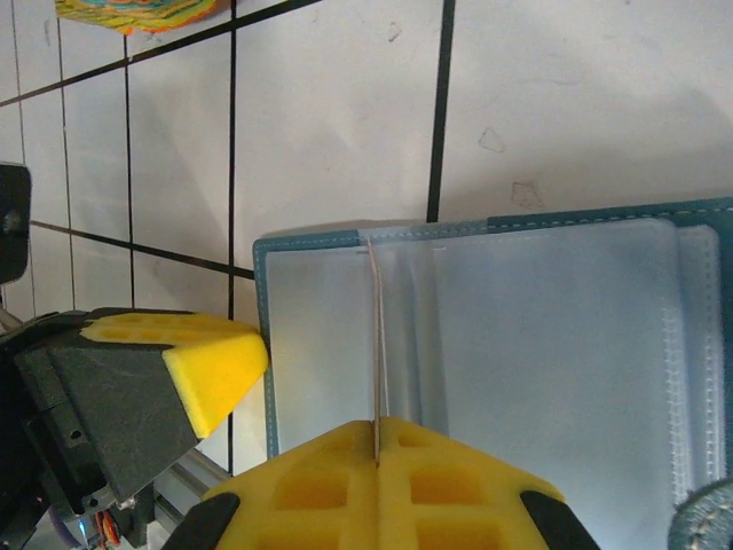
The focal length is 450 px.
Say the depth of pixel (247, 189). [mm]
184 millimetres.
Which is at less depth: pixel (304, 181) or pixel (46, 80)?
Pixel (304, 181).
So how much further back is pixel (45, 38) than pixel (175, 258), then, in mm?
87 millimetres.
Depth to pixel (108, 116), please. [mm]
263 millimetres.
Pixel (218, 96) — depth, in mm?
192 millimetres.
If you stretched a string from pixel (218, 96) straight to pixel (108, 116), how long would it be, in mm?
115 millimetres.
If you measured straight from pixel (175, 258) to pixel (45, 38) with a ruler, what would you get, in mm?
223 millimetres.
